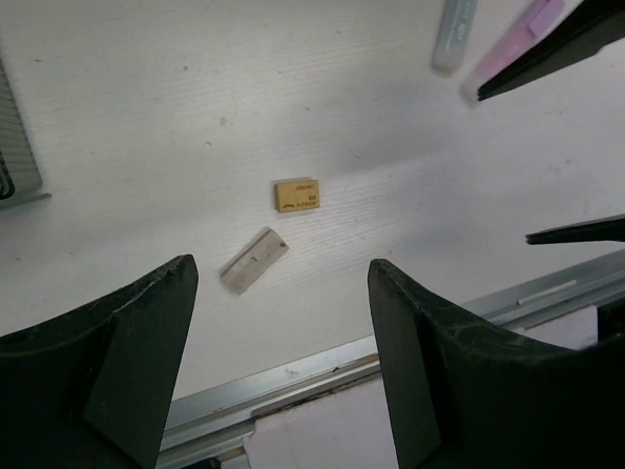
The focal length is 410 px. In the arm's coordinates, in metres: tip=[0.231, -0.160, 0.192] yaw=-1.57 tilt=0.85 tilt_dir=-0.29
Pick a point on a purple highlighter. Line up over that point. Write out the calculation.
Purple highlighter: at (545, 11)
Going straight down, the gripper lands at: (220, 224)
Offset right in the picture: about 0.277 m
Offset up in the picture: about 0.181 m
Picture right, in the arm's axes = (cos(yaw), sin(yaw)) = (cos(-1.57), sin(-1.57)) = (0.001, -1.000)
Picture up, in the arm's axes = (-sin(yaw), cos(yaw)) = (1.000, 0.001)
Move = offset right * picture right + offset up * picture up = 0.277 * (0.001, -1.000) + 0.181 * (1.000, 0.001) = (0.181, -0.277) m
New position = tip + move = (0.231, -0.160) + (0.181, -0.277) = (0.412, -0.437) m
Distance to move = sqrt(0.181^2 + (-0.277)^2) = 0.331 m
Lined up to begin with (within 0.02 m)? 0.331 >= 0.02, so no
